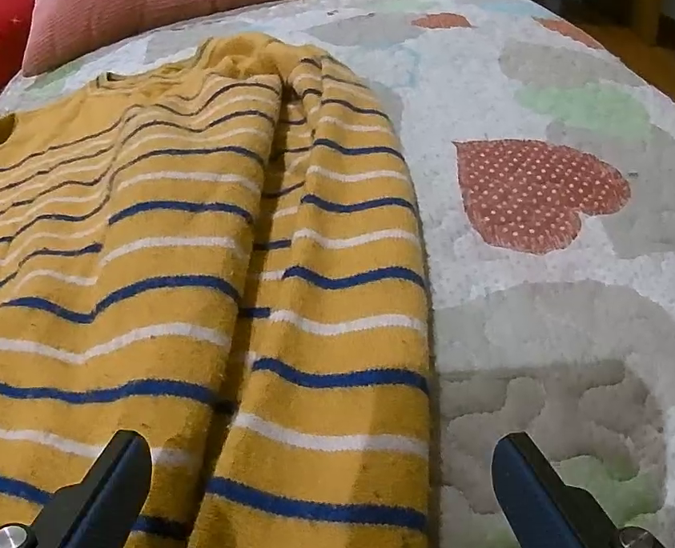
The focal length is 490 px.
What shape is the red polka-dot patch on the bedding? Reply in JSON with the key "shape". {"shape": "heart"}
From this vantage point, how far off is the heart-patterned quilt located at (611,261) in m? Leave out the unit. 0.191
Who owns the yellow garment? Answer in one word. Unknown
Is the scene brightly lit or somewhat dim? Somewhat dim
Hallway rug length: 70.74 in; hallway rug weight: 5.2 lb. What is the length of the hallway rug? 70.74 in
